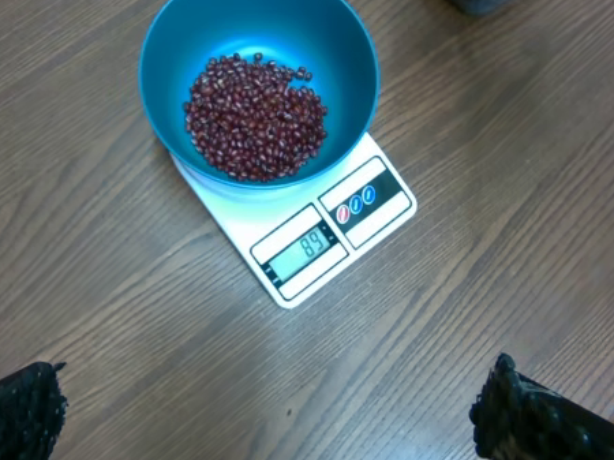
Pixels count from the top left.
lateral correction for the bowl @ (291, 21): right
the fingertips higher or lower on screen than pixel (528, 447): higher
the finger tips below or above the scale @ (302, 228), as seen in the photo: below
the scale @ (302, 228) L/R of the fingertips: right
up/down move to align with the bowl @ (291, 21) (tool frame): 6.8 cm up
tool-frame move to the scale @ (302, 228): 2.0 cm right; 9.1 cm down; 26.7 cm forward
